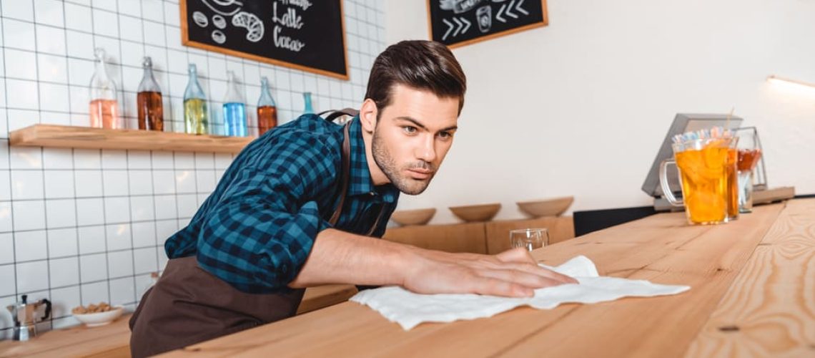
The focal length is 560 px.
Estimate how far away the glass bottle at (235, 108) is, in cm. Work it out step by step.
Endpoints: (232, 71), (236, 137)
Physical size: about 28.6 cm
Size in the image = sqrt((236 - 232)^2 + (137 - 71)^2) = 66 px
Depth = focal length * physical size / size in the image = 560 * 28.6 / 66 = 242.7 cm
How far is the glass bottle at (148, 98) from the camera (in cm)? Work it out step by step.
Endpoints: (147, 56), (151, 130)
Physical size: about 28.3 cm
Size in the image = sqrt((151 - 147)^2 + (130 - 56)^2) = 74 px
Depth = focal length * physical size / size in the image = 560 * 28.3 / 74 = 214.2 cm
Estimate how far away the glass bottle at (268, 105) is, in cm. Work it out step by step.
Endpoints: (264, 76), (268, 131)
Physical size: about 25.5 cm
Size in the image = sqrt((268 - 264)^2 + (131 - 76)^2) = 55 px
Depth = focal length * physical size / size in the image = 560 * 25.5 / 55 = 259.6 cm
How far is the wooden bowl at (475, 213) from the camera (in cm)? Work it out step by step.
Endpoints: (450, 211), (501, 206)
Physical size: about 28.8 cm
Size in the image = sqrt((501 - 450)^2 + (211 - 206)^2) = 51 px
Depth = focal length * physical size / size in the image = 560 * 28.8 / 51 = 316.2 cm
